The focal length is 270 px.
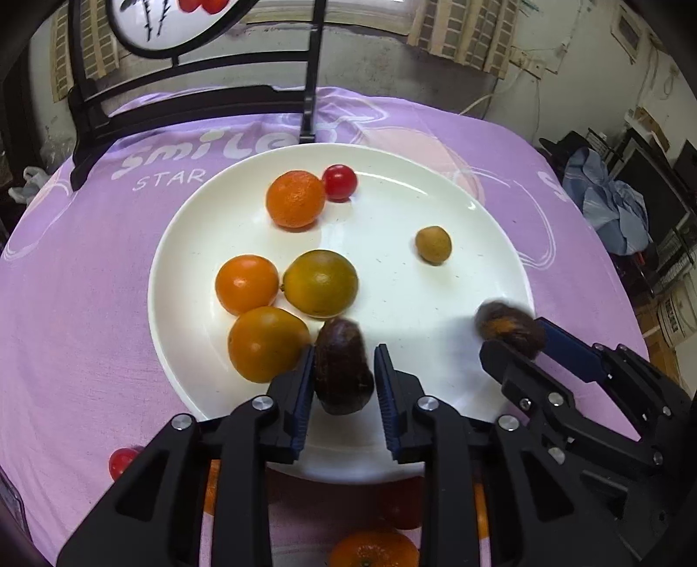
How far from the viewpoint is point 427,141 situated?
289 millimetres

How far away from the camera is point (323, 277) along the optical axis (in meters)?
0.137

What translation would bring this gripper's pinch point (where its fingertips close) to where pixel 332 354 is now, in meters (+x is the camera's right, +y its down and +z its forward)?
(-0.004, -0.010, -0.035)

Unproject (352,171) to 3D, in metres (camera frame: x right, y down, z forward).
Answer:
(0.007, -0.095, 0.205)

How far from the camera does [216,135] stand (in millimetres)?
263

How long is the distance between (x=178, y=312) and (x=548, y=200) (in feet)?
1.415

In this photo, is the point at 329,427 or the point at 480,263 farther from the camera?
the point at 480,263

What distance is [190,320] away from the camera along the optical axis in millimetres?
136

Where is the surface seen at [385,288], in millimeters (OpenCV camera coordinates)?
(28, 0, 179)

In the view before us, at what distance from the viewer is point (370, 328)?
0.529 ft

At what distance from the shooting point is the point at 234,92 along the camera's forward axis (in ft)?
0.796

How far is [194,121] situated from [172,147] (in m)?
0.071

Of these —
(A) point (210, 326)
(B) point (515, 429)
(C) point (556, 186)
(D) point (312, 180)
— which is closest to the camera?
(B) point (515, 429)

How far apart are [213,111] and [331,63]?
26.52 inches

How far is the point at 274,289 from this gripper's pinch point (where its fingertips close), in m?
0.052

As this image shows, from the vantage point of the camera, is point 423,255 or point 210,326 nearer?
point 210,326

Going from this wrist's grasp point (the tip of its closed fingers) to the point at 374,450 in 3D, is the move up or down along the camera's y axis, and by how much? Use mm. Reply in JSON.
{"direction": "down", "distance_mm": 43}

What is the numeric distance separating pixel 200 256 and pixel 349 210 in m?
0.122

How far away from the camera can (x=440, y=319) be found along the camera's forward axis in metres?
0.171

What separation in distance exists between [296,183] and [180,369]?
137mm

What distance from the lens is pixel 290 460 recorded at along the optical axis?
0.066 meters

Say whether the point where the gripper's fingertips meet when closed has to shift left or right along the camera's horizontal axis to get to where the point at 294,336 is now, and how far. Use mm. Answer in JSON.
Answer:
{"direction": "left", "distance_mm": 23}

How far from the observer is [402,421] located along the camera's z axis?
7.3 centimetres

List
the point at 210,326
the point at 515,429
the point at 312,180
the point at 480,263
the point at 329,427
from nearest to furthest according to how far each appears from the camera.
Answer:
1. the point at 515,429
2. the point at 329,427
3. the point at 210,326
4. the point at 312,180
5. the point at 480,263

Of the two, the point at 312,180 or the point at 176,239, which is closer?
the point at 176,239

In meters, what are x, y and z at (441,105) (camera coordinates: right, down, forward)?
(0.366, -0.683, 0.791)

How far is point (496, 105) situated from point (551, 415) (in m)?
1.136
